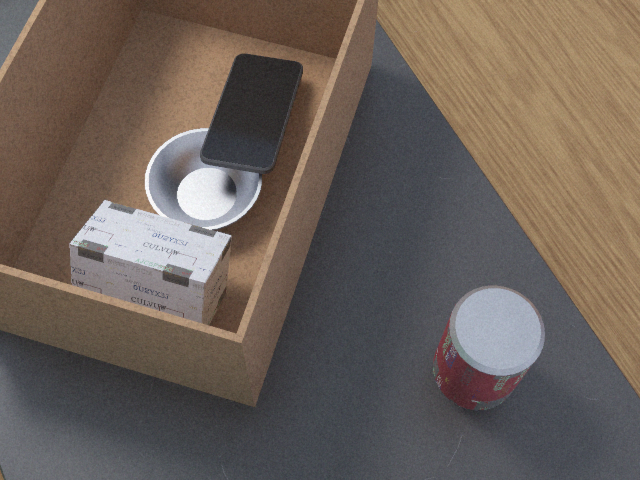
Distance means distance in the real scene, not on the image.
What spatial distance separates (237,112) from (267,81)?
0.050 metres

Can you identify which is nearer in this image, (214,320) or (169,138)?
(214,320)

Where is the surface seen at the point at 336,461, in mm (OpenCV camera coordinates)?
(14, 187, 746)

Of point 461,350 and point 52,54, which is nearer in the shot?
point 461,350

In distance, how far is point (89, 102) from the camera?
0.882 m

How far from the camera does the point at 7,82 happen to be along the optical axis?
28.15 inches

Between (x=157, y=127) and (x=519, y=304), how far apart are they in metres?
0.406

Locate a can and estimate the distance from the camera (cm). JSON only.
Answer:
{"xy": [487, 347], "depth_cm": 67.6}

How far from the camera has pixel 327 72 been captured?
0.915 meters

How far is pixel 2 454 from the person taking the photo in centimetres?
74.6

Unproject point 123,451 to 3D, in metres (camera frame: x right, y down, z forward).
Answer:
(-0.166, 0.179, 0.748)

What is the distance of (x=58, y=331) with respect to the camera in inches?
28.96

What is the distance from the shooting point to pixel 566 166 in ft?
5.419

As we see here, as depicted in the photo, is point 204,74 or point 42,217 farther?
point 204,74

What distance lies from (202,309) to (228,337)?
12.6 centimetres

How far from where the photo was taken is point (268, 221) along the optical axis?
2.756 ft

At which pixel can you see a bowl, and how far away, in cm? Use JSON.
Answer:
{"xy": [198, 185], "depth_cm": 85.1}

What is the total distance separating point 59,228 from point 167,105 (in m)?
0.167

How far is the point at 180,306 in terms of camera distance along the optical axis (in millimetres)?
739
